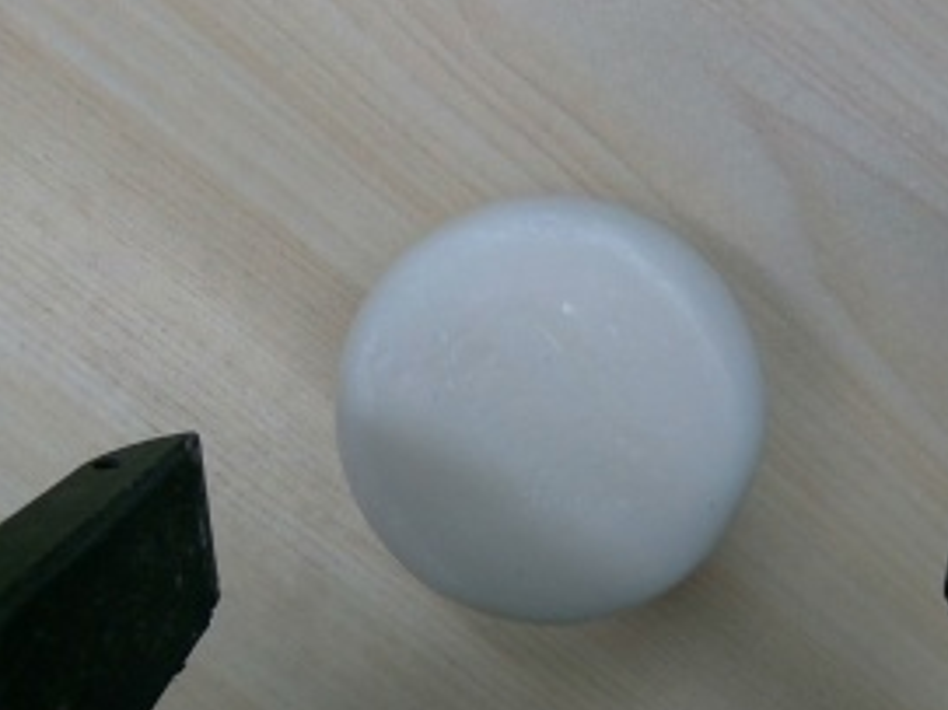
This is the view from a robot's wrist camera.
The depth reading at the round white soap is 0.109 m.
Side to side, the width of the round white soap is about 0.062 m.
